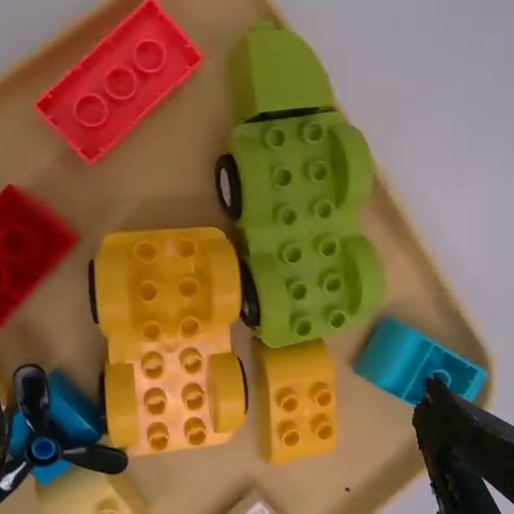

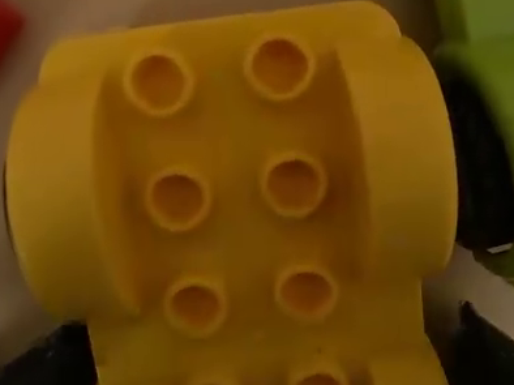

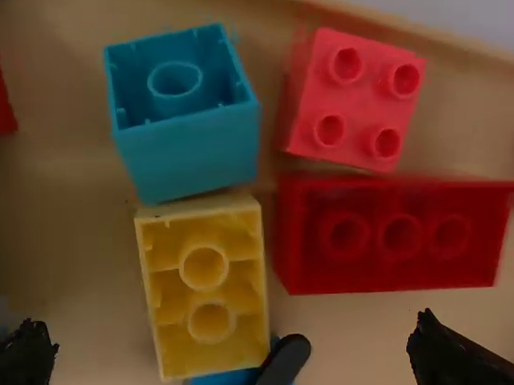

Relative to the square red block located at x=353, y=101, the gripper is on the left.
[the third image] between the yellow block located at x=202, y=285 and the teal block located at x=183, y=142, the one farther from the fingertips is the teal block.
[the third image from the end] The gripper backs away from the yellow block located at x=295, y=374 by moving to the left.
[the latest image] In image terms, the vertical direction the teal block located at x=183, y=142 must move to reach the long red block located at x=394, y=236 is down.
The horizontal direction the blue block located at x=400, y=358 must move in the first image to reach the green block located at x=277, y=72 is left.
